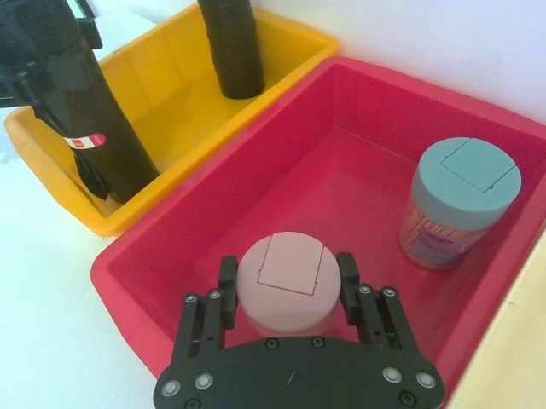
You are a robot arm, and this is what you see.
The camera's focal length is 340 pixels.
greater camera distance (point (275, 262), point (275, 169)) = Point (275, 169).
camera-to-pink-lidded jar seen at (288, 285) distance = 0.152m.
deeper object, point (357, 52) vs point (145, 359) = Point (357, 52).
